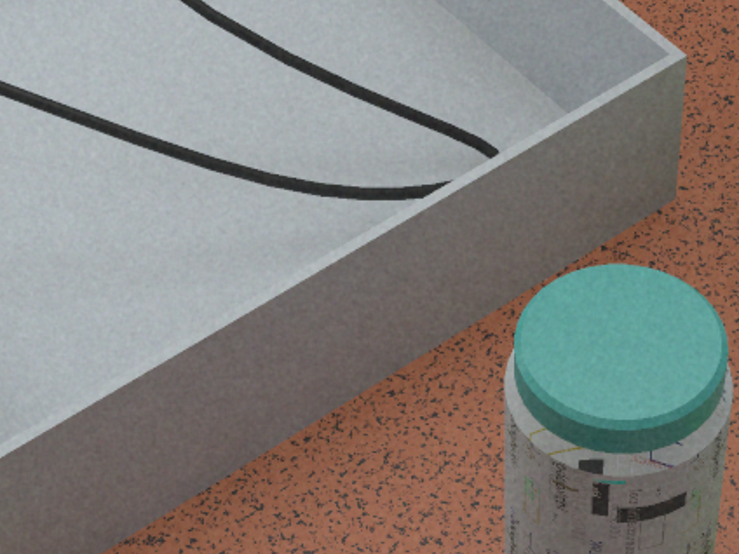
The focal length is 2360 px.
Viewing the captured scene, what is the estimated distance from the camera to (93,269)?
0.875 metres

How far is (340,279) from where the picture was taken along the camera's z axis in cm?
78.4

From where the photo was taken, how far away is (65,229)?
0.889 m

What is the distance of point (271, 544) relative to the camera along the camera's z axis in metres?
0.795

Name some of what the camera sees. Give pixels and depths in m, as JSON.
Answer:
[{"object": "jar", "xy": [614, 462], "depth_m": 0.665}]

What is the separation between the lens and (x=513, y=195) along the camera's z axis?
819mm

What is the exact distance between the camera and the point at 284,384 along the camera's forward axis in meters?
0.802

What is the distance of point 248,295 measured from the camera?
0.863 metres
